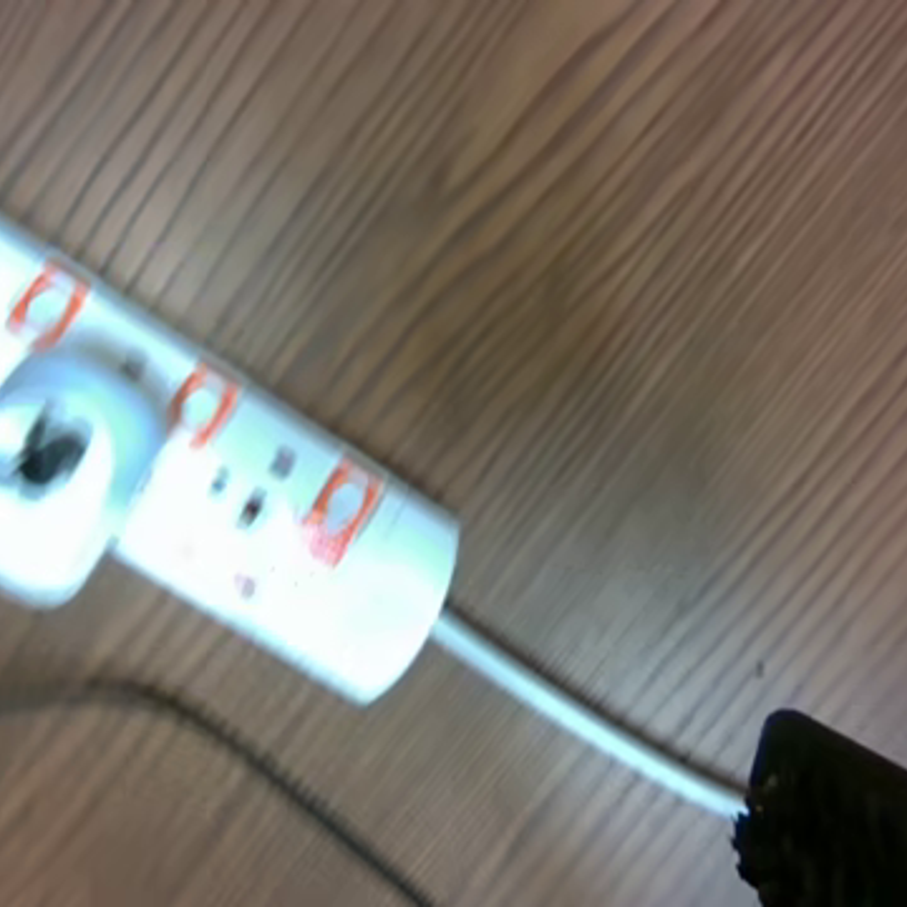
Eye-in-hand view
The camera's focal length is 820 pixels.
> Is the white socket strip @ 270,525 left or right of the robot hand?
left
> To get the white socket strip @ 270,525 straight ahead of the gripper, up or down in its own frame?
down
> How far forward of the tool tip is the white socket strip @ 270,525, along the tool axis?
0.154 m
